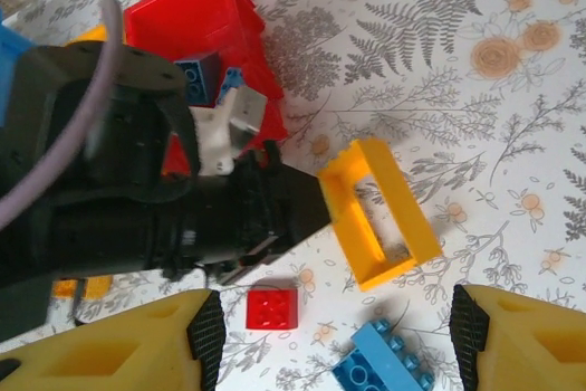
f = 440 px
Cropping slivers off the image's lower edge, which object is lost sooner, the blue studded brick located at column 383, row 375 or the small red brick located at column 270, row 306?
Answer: The blue studded brick
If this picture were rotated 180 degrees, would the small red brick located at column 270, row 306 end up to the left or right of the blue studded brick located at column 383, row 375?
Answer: Right
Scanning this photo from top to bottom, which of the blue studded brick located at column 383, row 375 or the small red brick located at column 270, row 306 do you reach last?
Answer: The blue studded brick
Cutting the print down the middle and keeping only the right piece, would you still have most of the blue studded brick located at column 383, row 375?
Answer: Yes
